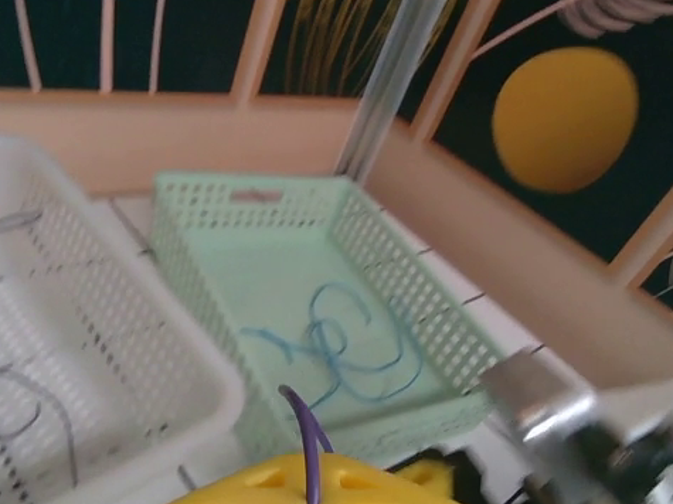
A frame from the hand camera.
So how far away from us is the surface at (70, 23) in this picture? A rough figure will do. Depth: 53 cm.
Given 20 cm, is the surface at (27, 7) nearer the camera than that? No.
Give the range difference of the surface at (217, 402) relative to the surface at (99, 496). A rough figure will do. Roughly 8 cm farther from the camera.
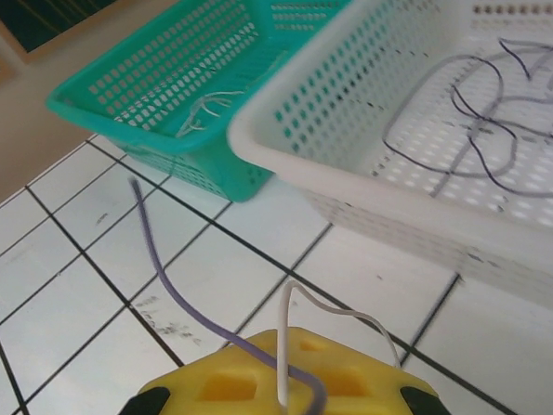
So how far away from us is the surface at (7, 286) in this picture? A rough figure will do. Depth: 37 cm.
Given 80 cm, is the surface at (87, 135) nearer the camera than that? Yes.
Give the range difference of the surface at (211, 45) relative to the surface at (189, 300). A rough figure will do. Roughly 21 cm farther from the camera.
